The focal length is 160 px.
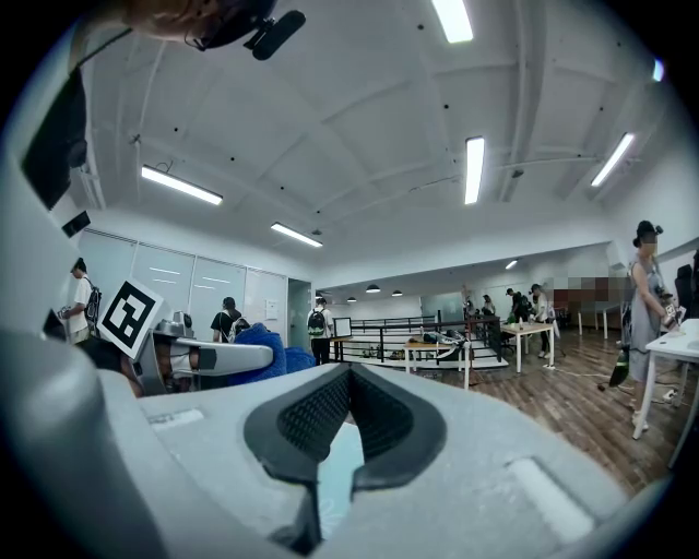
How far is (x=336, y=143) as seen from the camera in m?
2.063

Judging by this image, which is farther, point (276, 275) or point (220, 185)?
point (276, 275)

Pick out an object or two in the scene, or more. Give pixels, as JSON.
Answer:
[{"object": "cloth", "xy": [277, 358]}]

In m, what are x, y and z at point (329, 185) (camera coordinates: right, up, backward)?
(-0.430, 1.888, -2.900)

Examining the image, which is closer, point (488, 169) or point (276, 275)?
point (488, 169)

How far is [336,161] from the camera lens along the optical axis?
2.380m

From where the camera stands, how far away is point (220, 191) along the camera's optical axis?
2.440 metres

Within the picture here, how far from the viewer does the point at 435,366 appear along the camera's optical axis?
3.003 meters

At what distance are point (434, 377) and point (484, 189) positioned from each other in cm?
381.8

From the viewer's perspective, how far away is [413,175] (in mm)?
2614

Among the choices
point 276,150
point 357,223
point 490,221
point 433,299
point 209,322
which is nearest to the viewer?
point 276,150

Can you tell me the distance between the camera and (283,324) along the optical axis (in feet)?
12.581

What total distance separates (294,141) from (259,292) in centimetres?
302.2

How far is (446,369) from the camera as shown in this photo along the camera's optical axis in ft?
9.282

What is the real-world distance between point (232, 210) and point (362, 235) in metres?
3.223

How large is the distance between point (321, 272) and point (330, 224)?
1485 millimetres

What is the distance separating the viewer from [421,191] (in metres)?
2.961

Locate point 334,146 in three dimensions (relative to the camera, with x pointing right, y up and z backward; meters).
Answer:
(-0.259, 2.099, -2.119)
